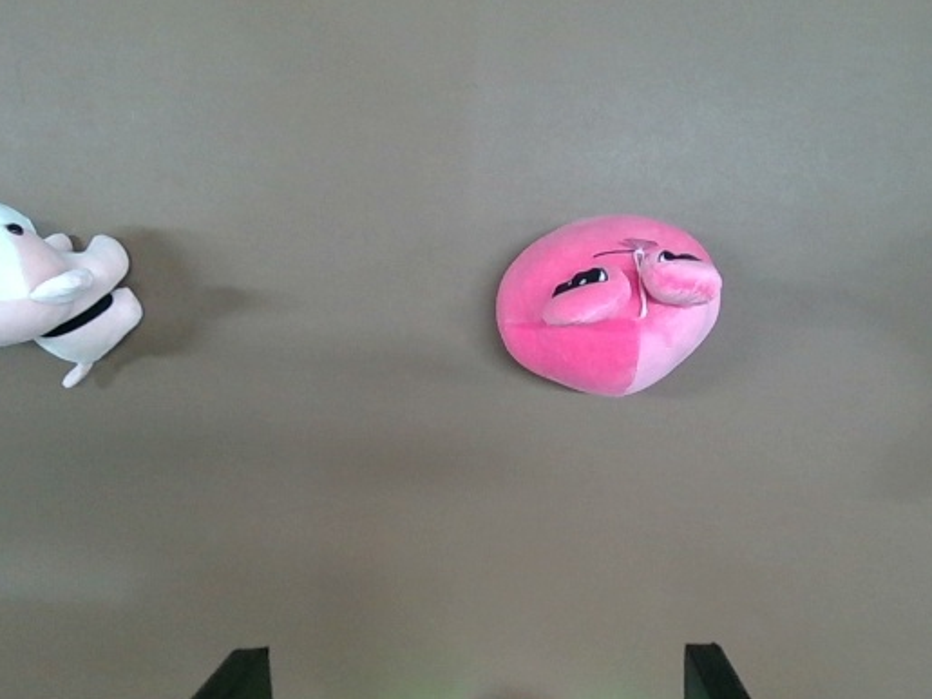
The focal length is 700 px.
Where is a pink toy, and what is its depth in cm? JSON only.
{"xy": [607, 299], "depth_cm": 49.8}
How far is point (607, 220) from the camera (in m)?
0.60
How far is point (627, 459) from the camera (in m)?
0.71
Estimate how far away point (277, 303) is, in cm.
68.2
